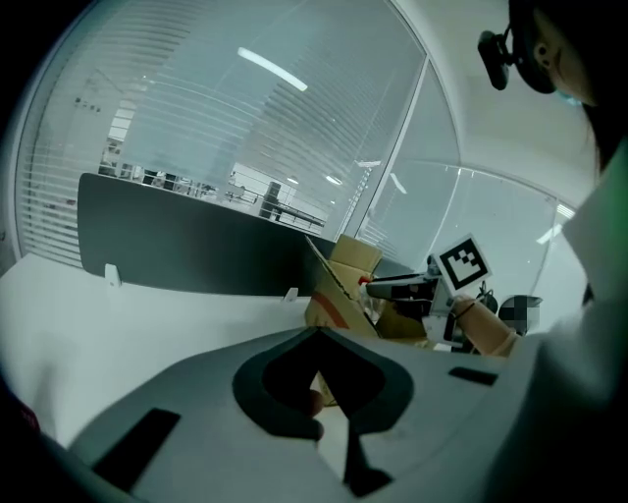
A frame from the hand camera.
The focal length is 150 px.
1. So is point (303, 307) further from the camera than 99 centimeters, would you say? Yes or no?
no
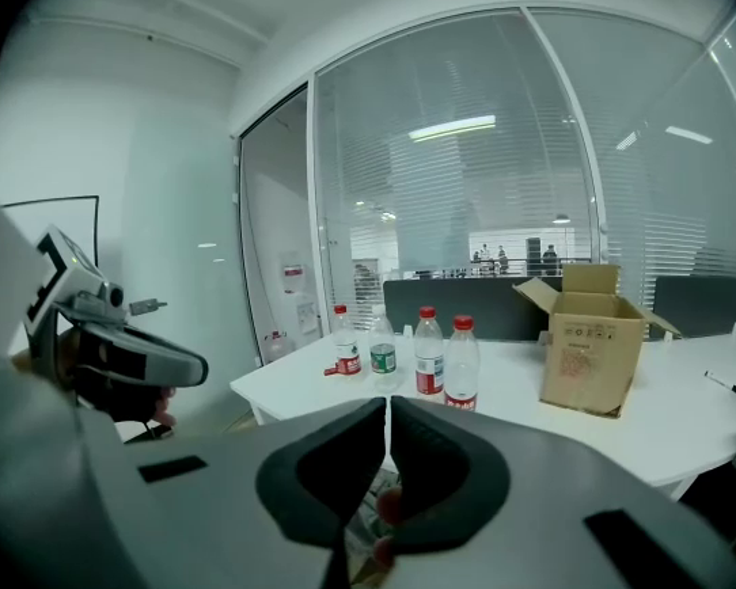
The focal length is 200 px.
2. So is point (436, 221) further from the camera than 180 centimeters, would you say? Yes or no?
no
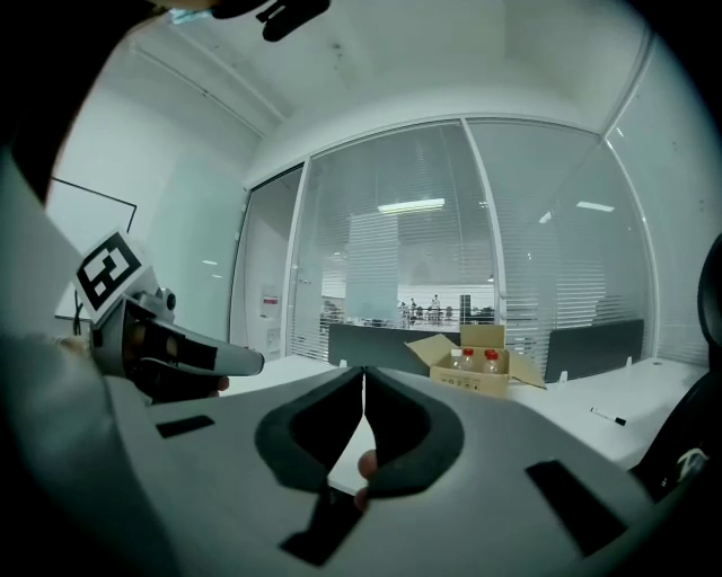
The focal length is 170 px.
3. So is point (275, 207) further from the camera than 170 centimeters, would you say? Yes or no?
yes
